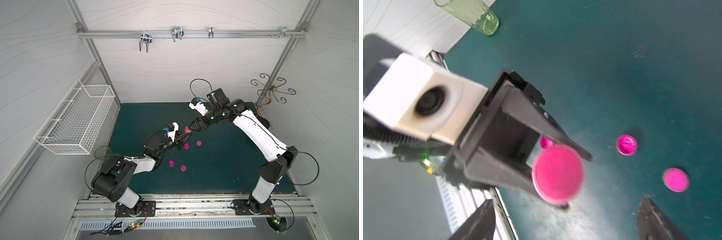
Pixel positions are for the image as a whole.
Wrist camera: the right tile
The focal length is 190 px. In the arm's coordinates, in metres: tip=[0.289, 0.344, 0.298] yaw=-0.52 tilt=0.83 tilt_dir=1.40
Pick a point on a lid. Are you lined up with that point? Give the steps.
Lid: pixel (558, 173)
Spot straight below the gripper: (618, 178)
Error right in the image ≈ -0.008 m
Error up in the image ≈ 0.015 m
Image right, in the arm's axes = (cos(yaw), sin(yaw)) = (cos(-0.52), sin(-0.52)) = (0.868, -0.497)
Image up, in the arm's axes = (-sin(yaw), cos(yaw)) = (0.497, 0.868)
Move = error right × image right + error up × image up = -0.008 × (0.868, -0.497) + 0.015 × (0.497, 0.868) = (0.001, 0.017) m
New position = tip + move = (0.289, 0.344) + (0.001, 0.017) = (0.290, 0.361) m
Length of the move = √(0.001² + 0.017²) = 0.017 m
Lined up (within 0.02 m)? 0.017 < 0.02, so yes
